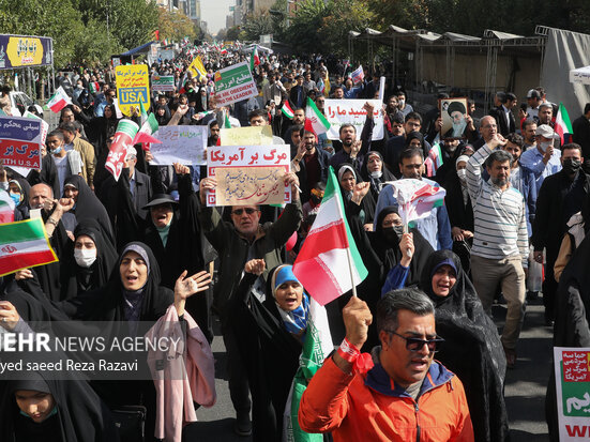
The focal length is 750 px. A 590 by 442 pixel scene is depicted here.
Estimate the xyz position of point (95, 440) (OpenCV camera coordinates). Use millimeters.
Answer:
(-936, 1031, 3516)

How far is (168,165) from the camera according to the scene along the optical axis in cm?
819

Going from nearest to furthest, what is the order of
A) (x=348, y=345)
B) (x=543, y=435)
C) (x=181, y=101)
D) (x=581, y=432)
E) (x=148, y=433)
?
1. (x=348, y=345)
2. (x=581, y=432)
3. (x=148, y=433)
4. (x=543, y=435)
5. (x=181, y=101)

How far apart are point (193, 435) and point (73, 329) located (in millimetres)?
1205

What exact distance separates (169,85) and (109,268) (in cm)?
1377

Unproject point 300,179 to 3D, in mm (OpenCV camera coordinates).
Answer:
(62, -488, 8792)

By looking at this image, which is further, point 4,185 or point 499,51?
point 499,51

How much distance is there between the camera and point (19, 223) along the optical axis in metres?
4.75

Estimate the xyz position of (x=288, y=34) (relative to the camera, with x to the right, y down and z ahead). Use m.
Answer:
(-0.57, -16.48, 66.50)

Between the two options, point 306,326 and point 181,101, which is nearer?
point 306,326

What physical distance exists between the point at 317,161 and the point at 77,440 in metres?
6.03

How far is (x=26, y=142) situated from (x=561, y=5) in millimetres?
20334

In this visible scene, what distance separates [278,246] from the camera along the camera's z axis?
17.3 ft

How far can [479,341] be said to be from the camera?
3.81 metres

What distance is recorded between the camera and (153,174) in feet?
27.5

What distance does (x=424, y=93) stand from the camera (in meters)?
24.9

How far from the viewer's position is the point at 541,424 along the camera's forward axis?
5060 millimetres

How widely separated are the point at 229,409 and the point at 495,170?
107 inches

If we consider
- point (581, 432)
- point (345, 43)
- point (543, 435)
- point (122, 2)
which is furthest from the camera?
point (122, 2)

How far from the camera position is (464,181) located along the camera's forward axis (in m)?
7.08

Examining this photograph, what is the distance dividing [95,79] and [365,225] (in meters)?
24.2

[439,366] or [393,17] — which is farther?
[393,17]

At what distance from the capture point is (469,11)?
26466 mm
